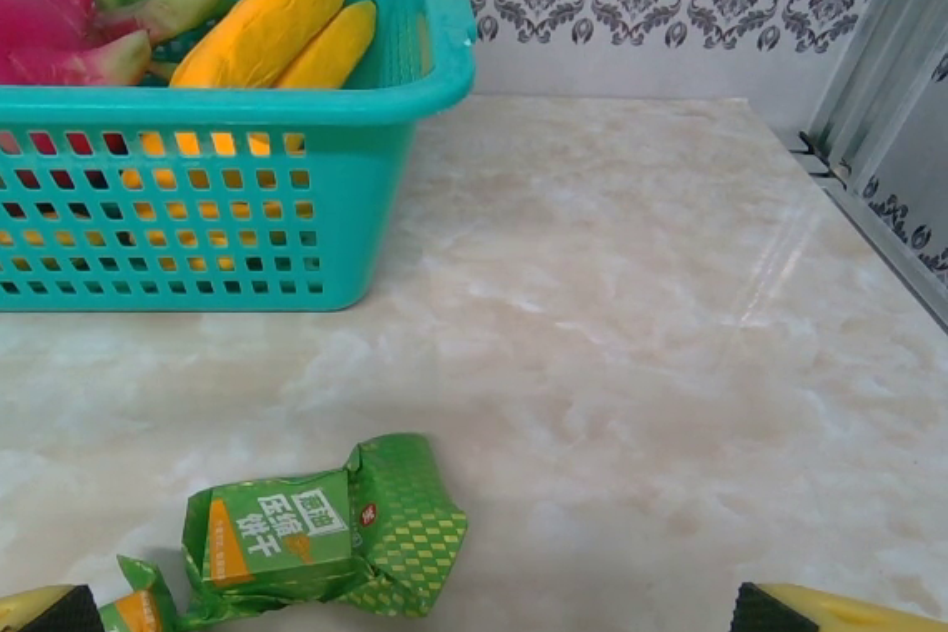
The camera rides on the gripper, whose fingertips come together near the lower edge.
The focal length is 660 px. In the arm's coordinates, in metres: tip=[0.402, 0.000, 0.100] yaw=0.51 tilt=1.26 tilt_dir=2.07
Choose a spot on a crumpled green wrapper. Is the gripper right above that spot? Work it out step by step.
Crumpled green wrapper: pixel (325, 539)
Where the gripper would land: below the picture
Offset right in the picture ~ -0.024 m
Offset up in the picture ~ 0.053 m
Picture right, in the arm's axes = (cos(yaw), sin(yaw)) = (cos(0.51), sin(0.51)) = (0.873, 0.488)
Picture up, in the arm's axes = (-sin(yaw), cos(yaw)) = (-0.488, 0.873)
Move = offset right * picture right + offset up * picture up = -0.024 * (0.873, 0.488) + 0.053 * (-0.488, 0.873) = (-0.047, 0.035) m
Target = tip + move = (0.402, 0.000) + (-0.047, 0.035) = (0.355, 0.035) m
Distance to move = sqrt((-0.047)**2 + 0.035**2) = 0.059 m
Lined up (within 0.02 m)? 0.059 >= 0.02, so no
